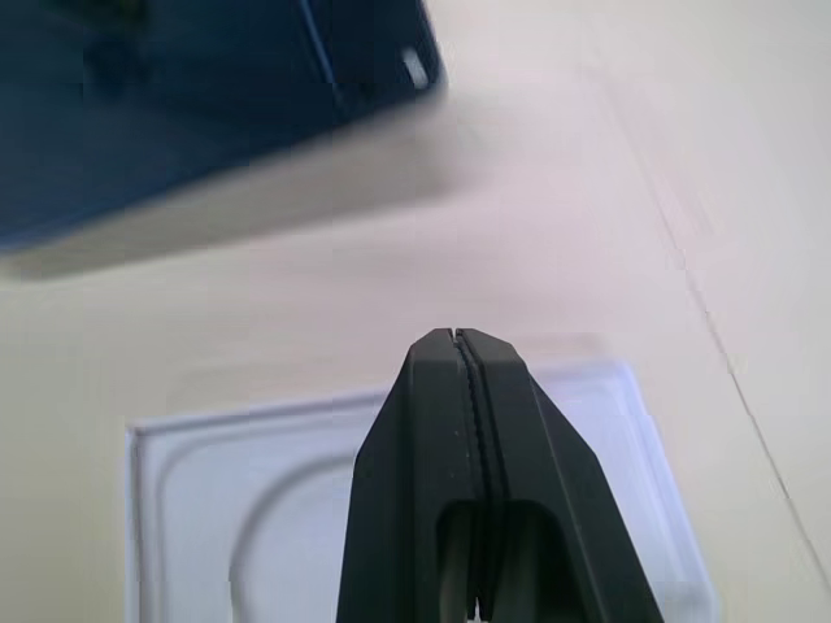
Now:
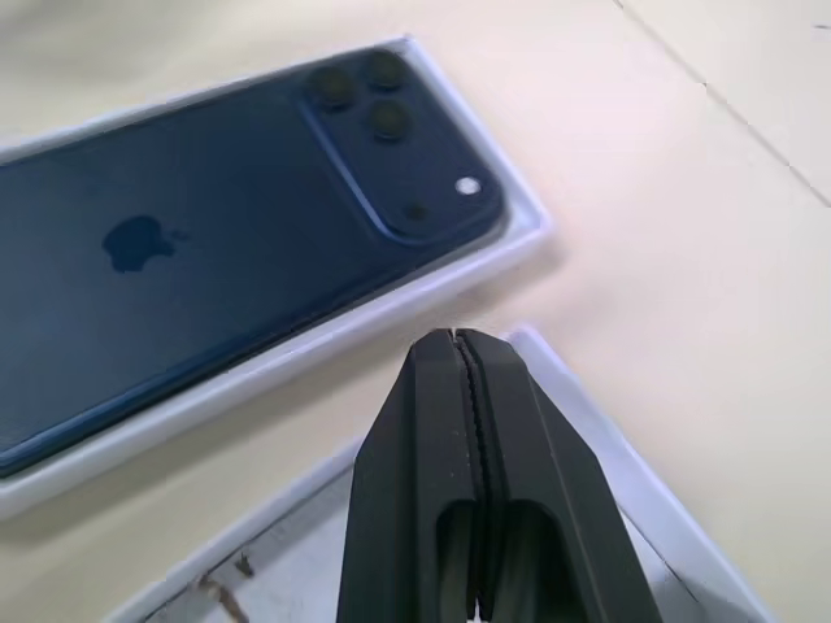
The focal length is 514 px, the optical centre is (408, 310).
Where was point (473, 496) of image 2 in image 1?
on the gripper
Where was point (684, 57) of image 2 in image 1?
[797, 462]
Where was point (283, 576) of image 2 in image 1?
out of view
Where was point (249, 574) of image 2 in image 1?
out of view
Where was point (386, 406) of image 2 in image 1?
on the gripper
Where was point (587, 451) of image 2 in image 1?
on the gripper
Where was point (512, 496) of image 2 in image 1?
on the gripper
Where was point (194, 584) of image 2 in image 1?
out of view
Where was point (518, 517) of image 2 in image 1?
on the gripper
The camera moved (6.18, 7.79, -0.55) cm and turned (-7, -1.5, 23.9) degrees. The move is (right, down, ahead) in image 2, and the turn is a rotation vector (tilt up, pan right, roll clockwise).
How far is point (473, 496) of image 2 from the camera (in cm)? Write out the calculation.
In image 1: it moves with the camera, so can't triangulate
Depth by eye ≈ 5.9 cm
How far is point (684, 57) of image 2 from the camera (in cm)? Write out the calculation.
In image 1: (797, 462)
Lens distortion: small
Corrected for the turn = (797, 462) rotated by (7, 1.5, -23.9) degrees = (831, 227)
Parallax in y = 227 - 57 = 170 px
Pixels from centre = 227 - 310 = -83 px
Depth = (focal length * move down - pixels from centre * move ahead) / parallax = (514 * 7.79 - (-83) * (-0.55)) / 170 = (4004.06 - 45.65) / 170 = 3958.41 / 170 = 23.3 cm
